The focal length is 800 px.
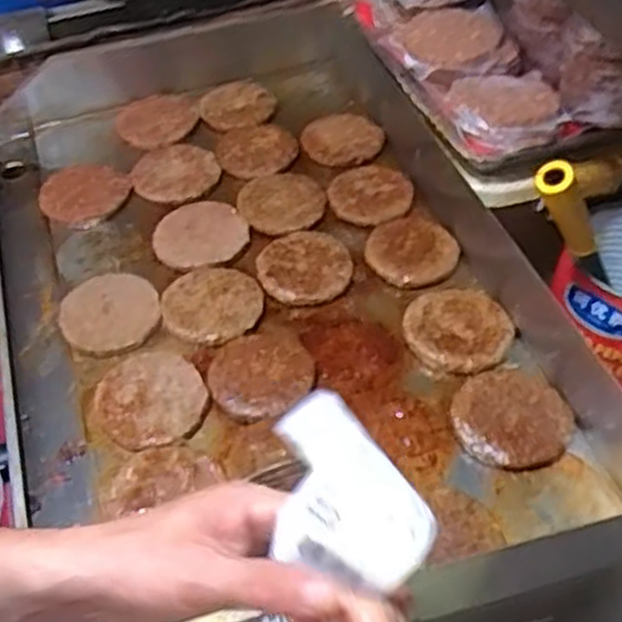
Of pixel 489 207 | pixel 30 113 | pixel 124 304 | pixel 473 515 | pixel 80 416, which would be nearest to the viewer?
pixel 473 515

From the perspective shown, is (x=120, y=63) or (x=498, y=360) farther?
(x=120, y=63)

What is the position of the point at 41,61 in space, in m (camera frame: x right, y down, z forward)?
(-0.324, -0.298, 0.951)

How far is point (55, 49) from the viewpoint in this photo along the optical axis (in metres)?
0.953

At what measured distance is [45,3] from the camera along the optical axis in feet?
4.200

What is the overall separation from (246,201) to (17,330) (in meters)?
0.278

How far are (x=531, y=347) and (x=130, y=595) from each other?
51.0 centimetres

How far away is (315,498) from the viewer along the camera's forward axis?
33.6 cm

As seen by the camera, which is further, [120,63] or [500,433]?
[120,63]

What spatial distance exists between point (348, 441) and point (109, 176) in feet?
2.113

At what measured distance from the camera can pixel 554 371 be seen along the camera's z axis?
0.725 meters

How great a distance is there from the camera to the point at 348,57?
1.009 metres

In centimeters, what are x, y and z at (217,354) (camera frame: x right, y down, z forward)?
(-8.7, 4.1, 72.8)

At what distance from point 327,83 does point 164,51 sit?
205 mm

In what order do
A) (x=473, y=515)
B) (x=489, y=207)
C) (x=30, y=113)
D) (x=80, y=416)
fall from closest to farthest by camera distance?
(x=473, y=515) < (x=80, y=416) < (x=489, y=207) < (x=30, y=113)

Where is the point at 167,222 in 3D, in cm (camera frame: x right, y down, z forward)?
(-15.2, -9.2, 84.1)

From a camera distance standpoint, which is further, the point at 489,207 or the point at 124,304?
the point at 489,207

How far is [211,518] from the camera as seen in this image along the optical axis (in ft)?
1.130

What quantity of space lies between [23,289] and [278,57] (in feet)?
1.447

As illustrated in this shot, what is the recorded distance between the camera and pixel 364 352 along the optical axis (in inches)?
29.39

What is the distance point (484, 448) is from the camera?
0.661 m

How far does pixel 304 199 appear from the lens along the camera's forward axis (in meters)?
0.860

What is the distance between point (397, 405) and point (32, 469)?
0.322m
